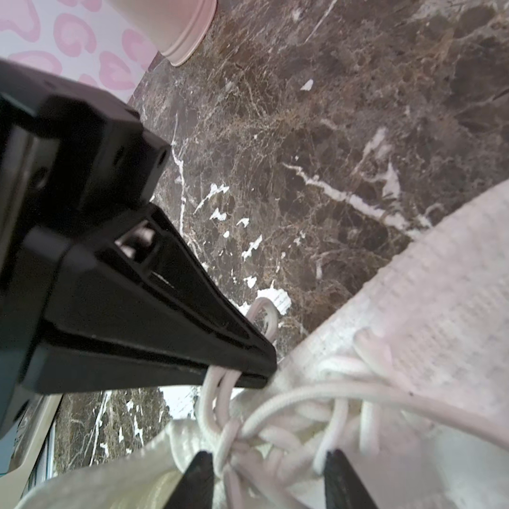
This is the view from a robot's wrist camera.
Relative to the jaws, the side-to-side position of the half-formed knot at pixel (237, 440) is 1 cm left.
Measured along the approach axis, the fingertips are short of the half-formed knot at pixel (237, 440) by 1 cm.
